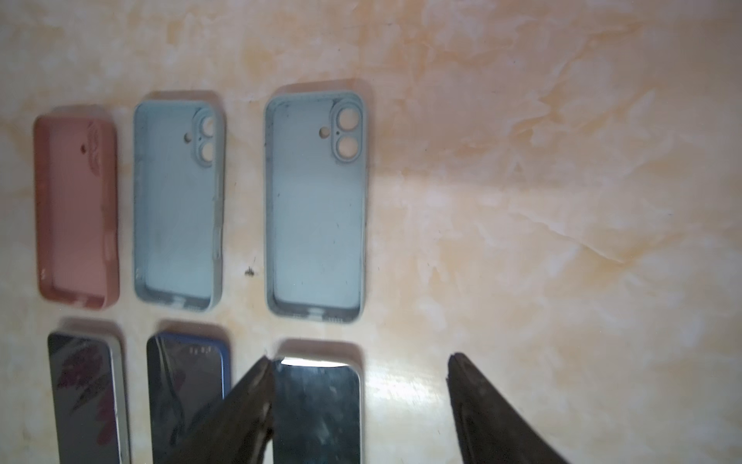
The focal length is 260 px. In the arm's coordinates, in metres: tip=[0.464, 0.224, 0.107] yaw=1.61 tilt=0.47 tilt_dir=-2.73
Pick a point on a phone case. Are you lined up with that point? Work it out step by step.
Phone case: at (75, 131)
Going straight down, the gripper lands at: (381, 291)
Gap right in the picture ≈ -0.247 m
Gap up in the picture ≈ 0.115 m
Picture right, in the arm's axes = (cos(yaw), sin(yaw)) = (cos(1.61), sin(1.61)) = (-0.039, 0.999)
Picture up, in the arm's axes = (-sin(yaw), cos(yaw)) = (-0.999, -0.039)
Move = gap right · picture right + gap up · picture up = -0.247 · (-0.039, 0.999) + 0.115 · (-0.999, -0.039) = (-0.105, -0.251) m
New position = tip + move = (0.464, 0.224) + (-0.105, -0.251) = (0.359, -0.027) m
Distance to move = √((-0.105)² + (-0.251)²) = 0.272 m
Lined up (within 0.02 m)? 0.272 ≥ 0.02, so no
